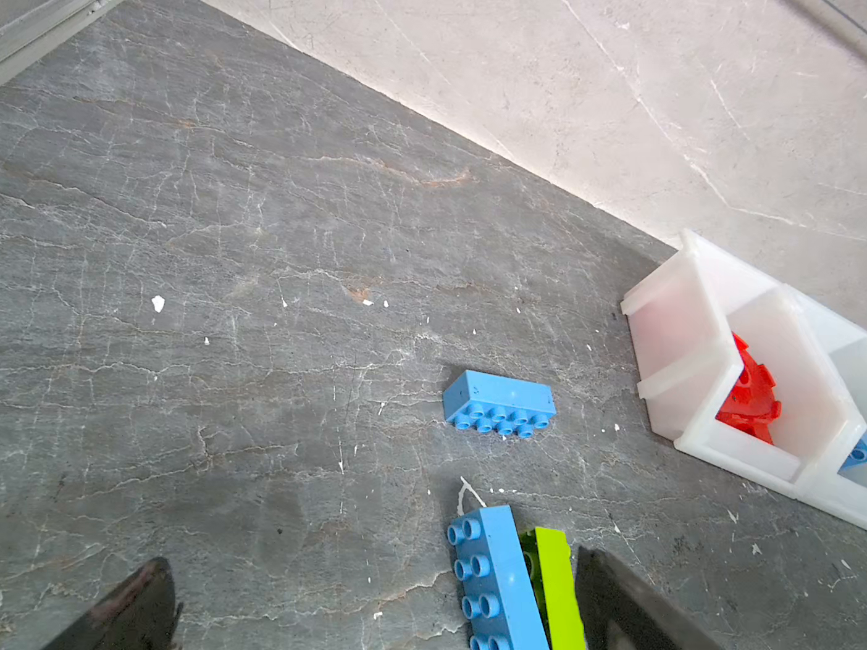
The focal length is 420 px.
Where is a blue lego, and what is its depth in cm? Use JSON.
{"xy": [508, 643], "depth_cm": 18.6}
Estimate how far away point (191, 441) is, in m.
0.206
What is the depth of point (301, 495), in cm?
21.3
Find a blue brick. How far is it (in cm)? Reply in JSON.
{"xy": [866, 453], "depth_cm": 33.6}
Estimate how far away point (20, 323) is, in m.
0.204
